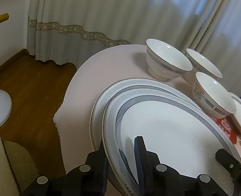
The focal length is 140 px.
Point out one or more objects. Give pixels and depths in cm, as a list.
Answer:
- big grey-banded plate (167,139): 16.6 cm

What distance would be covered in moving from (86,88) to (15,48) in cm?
127.7

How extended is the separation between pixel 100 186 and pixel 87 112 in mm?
128

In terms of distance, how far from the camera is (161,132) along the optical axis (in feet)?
0.555

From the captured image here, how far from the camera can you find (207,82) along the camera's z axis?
308mm

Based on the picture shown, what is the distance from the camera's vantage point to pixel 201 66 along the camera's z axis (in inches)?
12.61

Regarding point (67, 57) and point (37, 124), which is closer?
point (37, 124)

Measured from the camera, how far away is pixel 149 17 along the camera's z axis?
84.7cm

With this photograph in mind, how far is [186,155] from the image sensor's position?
0.519 feet

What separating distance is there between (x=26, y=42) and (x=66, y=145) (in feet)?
4.569

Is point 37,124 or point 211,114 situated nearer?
point 211,114

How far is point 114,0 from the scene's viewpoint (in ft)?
2.620

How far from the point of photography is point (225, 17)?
26.85 inches

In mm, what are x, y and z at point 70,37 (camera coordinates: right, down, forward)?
(-383, -470, 1012)

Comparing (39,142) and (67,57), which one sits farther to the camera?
(67,57)

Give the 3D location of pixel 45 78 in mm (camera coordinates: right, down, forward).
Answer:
(-648, -175, 1141)

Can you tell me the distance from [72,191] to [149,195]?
0.039m

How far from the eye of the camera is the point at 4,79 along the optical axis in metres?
0.969
